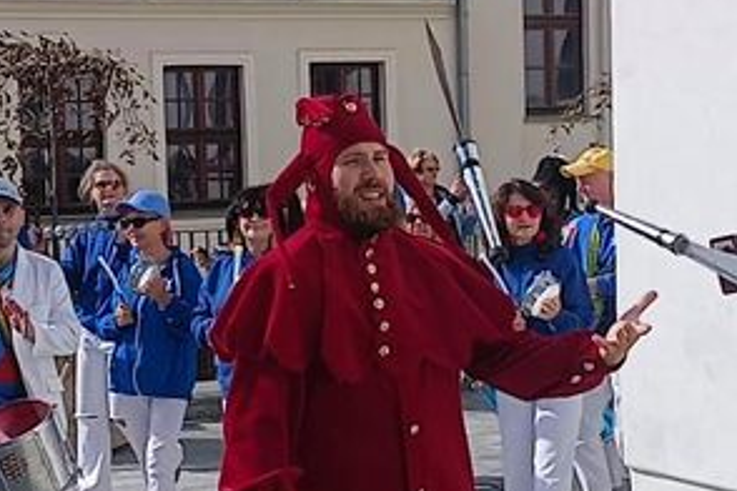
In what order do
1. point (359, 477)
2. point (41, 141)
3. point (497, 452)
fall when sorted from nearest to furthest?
1. point (359, 477)
2. point (497, 452)
3. point (41, 141)

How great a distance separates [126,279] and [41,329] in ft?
5.46

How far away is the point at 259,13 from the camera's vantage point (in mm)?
21122

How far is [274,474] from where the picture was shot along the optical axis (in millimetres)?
4264

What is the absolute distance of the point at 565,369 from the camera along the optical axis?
4.64m

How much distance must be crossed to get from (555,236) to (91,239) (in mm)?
2748

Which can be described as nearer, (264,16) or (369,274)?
(369,274)

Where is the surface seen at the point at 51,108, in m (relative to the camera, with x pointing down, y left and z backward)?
(-1.45, 3.35, -18.54)

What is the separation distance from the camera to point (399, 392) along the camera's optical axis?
449 cm

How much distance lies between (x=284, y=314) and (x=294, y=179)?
1.52 ft

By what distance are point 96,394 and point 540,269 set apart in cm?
352

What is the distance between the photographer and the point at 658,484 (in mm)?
7611

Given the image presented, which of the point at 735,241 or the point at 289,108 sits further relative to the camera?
the point at 289,108

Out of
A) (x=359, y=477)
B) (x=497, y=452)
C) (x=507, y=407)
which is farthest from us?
(x=497, y=452)

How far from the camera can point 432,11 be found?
21956 millimetres

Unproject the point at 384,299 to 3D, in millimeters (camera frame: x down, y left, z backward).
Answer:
(137, -41, -4524)

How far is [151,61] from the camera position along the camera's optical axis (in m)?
20.5

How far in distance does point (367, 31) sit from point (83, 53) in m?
3.82

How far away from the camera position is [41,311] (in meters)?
7.82

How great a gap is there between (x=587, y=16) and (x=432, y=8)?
7.80ft

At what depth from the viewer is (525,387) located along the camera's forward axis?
469 cm

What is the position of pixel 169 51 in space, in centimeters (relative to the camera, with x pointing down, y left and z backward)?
(-228, 233, -2064)
